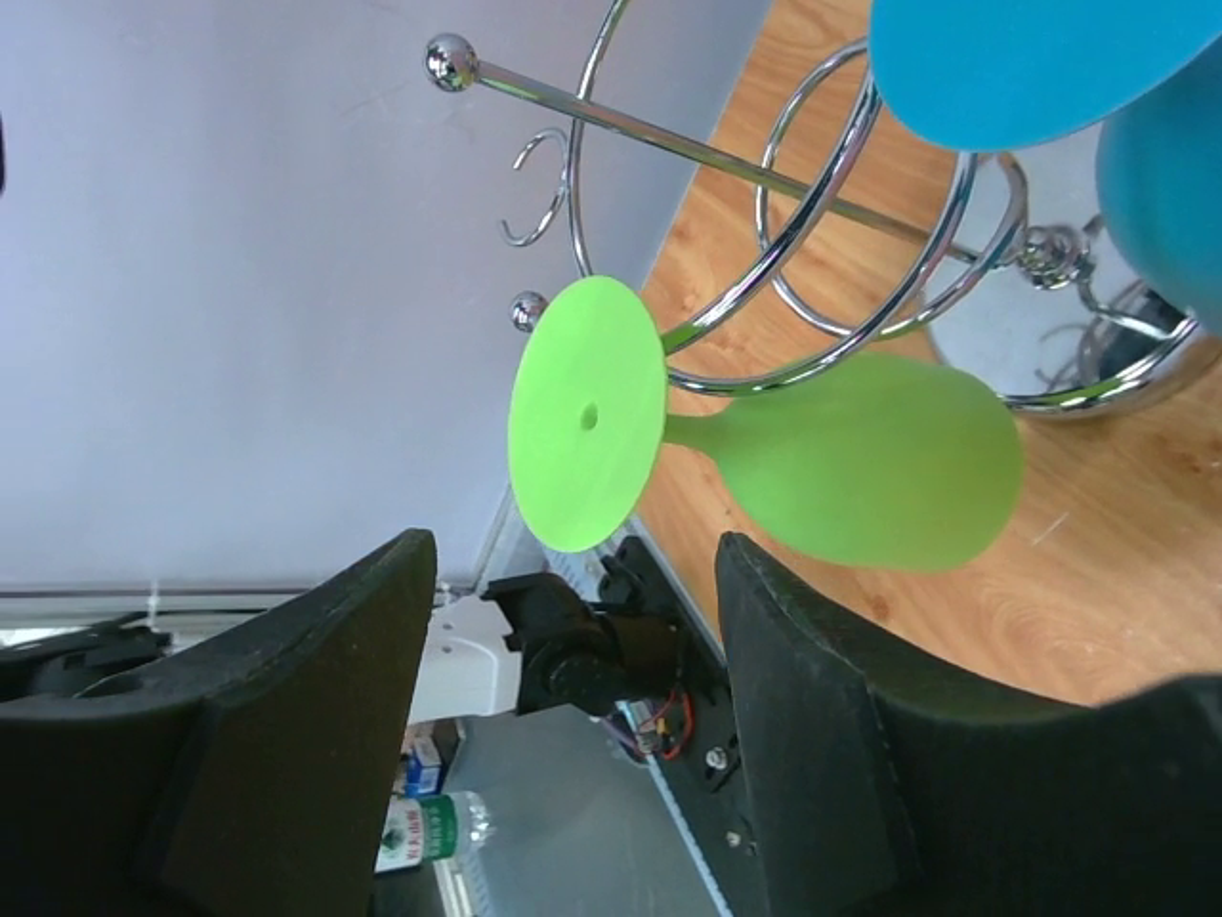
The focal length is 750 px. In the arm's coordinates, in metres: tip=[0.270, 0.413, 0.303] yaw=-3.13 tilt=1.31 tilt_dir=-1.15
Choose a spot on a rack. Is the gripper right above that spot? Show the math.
Rack: pixel (1169, 348)
Spot straight below the gripper: (1169, 586)
Offset right in the image ≈ 0.020 m
Offset up in the image ≈ 0.094 m
Image right, in the arm's axes = (cos(yaw), sin(yaw)) = (cos(-3.13), sin(-3.13)) = (-1.000, -0.012)
Image up, in the arm's axes = (-sin(yaw), cos(yaw)) = (0.012, -1.000)
Move = offset right × image right + offset up × image up = 0.020 × (-1.000, -0.012) + 0.094 × (0.012, -1.000) = (-0.019, -0.094) m
Target = tip + move = (0.270, 0.413) + (-0.019, -0.094) = (0.251, 0.319) m
Length of the move = √((-0.019)² + (-0.094)²) = 0.096 m
Lined up (within 0.02 m)? 0.096 ≥ 0.02, so no
